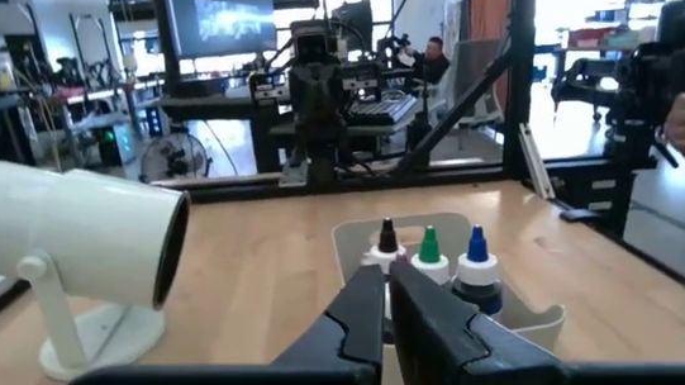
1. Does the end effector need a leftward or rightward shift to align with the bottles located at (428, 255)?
right
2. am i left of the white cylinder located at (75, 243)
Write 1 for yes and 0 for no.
0
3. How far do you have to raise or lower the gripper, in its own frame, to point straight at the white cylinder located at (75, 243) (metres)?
down 0.078
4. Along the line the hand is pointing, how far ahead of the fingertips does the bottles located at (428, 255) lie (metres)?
0.169
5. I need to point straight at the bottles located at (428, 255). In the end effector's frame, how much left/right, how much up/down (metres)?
right 0.050 / down 0.081
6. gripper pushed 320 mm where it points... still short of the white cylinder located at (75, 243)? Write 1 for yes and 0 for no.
0
